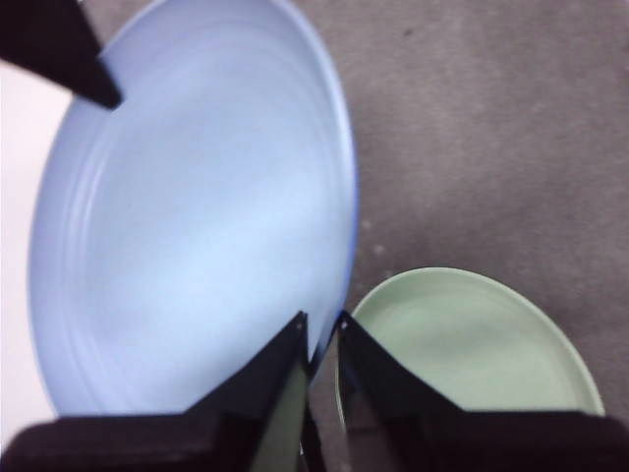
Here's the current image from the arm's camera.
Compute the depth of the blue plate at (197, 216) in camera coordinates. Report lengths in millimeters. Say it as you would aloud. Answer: One hundred eighty millimetres
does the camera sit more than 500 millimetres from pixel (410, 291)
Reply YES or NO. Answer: NO
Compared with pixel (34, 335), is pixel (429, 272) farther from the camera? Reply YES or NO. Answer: YES
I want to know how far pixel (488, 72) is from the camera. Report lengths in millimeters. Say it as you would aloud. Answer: Three hundred fifteen millimetres
